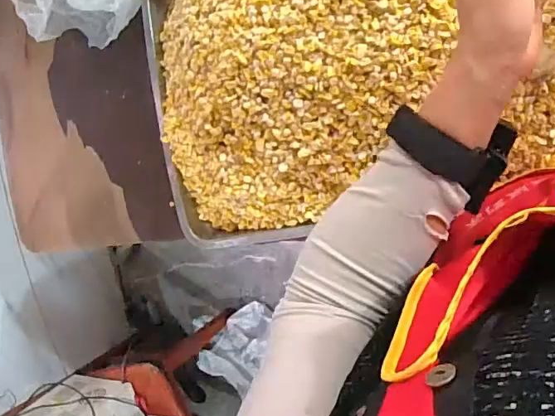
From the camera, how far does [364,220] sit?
31.0 cm

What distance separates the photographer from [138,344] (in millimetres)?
1493

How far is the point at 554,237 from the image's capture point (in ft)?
0.90

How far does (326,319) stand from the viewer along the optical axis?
11.97 inches

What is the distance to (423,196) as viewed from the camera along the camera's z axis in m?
0.30

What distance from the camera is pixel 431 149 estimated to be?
0.29 m

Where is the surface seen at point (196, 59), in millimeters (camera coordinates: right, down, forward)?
(-103, -171, 580)

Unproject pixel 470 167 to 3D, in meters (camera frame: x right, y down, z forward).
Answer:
(0.117, -0.025, 0.294)

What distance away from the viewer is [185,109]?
2.023ft

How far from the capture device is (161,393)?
49.79 inches

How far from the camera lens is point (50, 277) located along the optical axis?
4.931 feet
